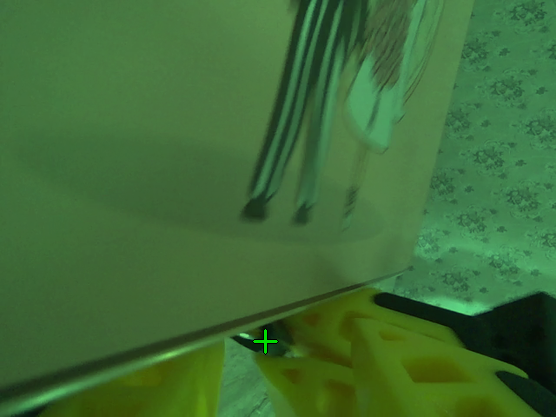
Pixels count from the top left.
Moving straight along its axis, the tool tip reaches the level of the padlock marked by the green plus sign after 0.4in.
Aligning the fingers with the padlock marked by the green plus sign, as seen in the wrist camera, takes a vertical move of 0.5in down.
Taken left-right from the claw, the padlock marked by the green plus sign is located 0.3in left.
